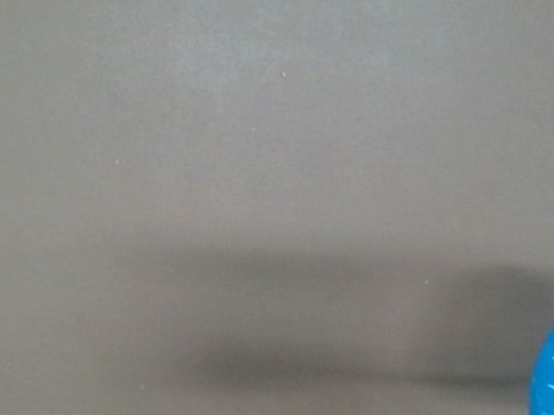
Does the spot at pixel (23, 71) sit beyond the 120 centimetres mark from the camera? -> No.
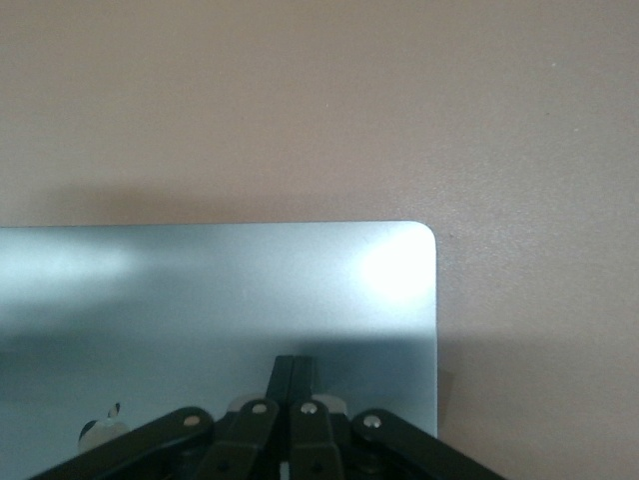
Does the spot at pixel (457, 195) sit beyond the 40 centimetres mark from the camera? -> No.
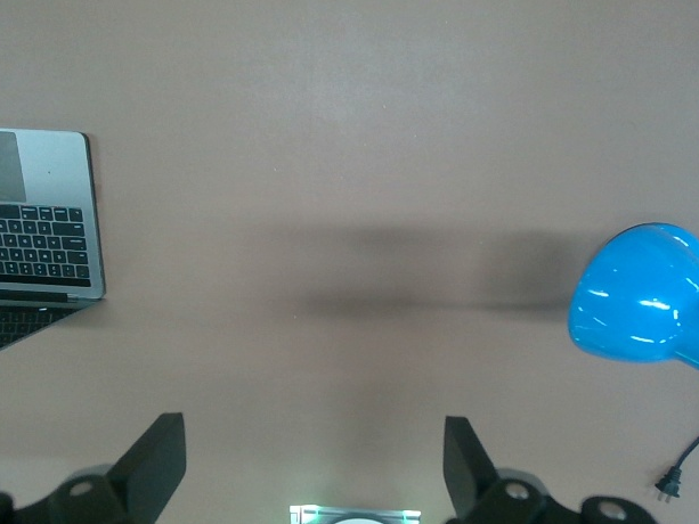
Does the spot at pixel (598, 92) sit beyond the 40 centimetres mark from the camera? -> Yes.
